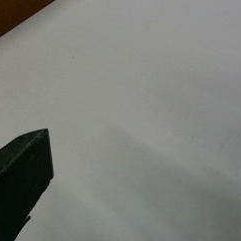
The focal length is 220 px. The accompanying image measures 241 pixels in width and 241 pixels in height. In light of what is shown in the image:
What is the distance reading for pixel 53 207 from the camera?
0.134m

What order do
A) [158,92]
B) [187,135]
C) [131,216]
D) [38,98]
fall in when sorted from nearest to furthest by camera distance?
1. [131,216]
2. [187,135]
3. [158,92]
4. [38,98]

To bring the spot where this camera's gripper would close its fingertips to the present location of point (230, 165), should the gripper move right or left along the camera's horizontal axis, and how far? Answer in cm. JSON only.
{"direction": "right", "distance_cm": 4.8}

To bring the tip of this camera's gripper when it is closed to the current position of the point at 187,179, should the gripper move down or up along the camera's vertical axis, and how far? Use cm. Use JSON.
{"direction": "down", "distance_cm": 2.6}

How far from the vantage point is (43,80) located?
7.87 inches

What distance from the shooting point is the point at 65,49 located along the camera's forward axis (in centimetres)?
21.9

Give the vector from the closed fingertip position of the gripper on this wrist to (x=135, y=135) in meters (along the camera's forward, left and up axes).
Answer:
(0.039, 0.007, -0.001)

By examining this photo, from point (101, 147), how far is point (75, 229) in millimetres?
52

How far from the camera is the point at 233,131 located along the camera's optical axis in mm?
137

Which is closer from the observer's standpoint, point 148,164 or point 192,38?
point 148,164

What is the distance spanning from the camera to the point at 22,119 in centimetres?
17.9

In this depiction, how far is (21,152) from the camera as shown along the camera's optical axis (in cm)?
7.2

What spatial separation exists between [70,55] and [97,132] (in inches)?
3.75

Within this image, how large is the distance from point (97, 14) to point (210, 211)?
0.735 ft

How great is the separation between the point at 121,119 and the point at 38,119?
0.220ft

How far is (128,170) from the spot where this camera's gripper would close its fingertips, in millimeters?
37

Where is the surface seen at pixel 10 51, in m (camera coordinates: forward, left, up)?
(0.236, 0.115, 0.072)

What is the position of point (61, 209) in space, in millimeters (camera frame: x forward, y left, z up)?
(133, 35, -53)

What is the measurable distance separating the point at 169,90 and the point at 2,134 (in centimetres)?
13.3

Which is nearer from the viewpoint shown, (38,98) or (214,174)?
(214,174)

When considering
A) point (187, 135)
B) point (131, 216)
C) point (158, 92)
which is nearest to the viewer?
point (131, 216)

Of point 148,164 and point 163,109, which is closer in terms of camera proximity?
point 148,164

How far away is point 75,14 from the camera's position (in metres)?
0.253

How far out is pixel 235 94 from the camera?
5.96 inches

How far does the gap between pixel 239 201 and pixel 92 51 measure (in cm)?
17.1

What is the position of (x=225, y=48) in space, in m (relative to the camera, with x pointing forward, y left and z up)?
(0.178, -0.089, 0.061)

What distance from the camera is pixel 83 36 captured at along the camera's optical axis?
22.6cm
